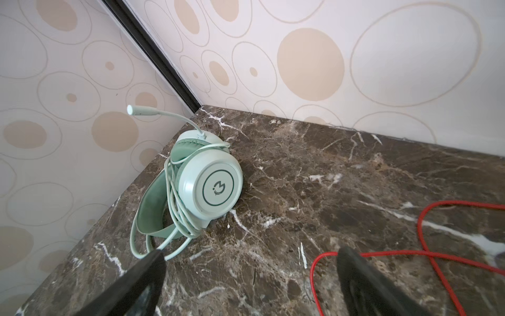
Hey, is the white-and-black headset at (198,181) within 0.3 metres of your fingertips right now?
Yes
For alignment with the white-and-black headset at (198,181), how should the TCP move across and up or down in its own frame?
Left 0.069 metres, down 0.049 metres
